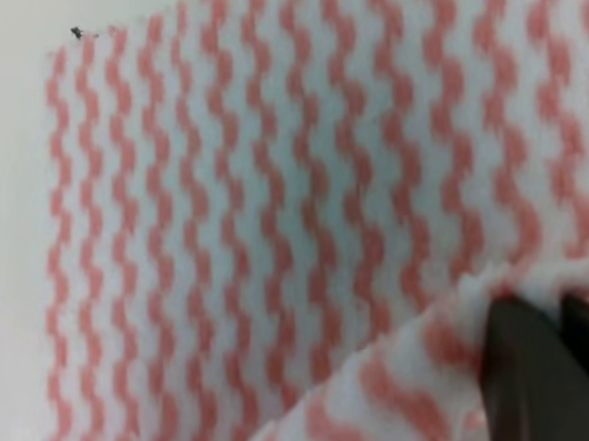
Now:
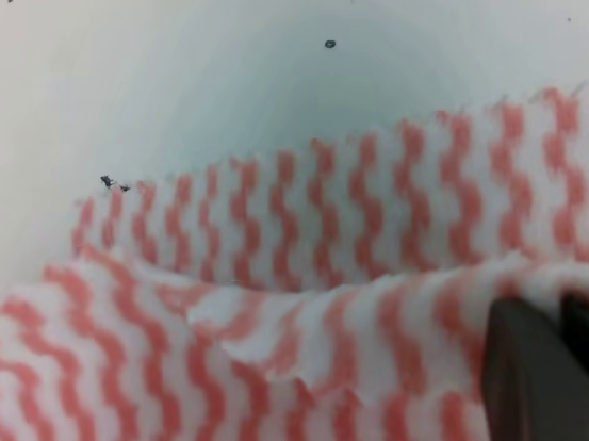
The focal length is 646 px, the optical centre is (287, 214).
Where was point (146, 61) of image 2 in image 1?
out of view
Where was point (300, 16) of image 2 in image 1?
out of view
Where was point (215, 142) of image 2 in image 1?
out of view
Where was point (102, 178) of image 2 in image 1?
[72, 30]
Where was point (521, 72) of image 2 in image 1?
out of view
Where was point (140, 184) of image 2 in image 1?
[111, 28]
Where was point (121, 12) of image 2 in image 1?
out of view
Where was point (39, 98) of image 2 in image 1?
out of view
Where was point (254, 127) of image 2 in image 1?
out of view
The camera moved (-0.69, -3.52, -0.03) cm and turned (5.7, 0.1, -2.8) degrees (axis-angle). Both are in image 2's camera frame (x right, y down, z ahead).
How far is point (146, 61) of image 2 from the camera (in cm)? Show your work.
In image 1: out of view, so can't triangulate
Depth ≈ 26.1 cm
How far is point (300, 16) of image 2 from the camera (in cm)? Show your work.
In image 1: out of view, so can't triangulate
Depth ≈ 23.8 cm
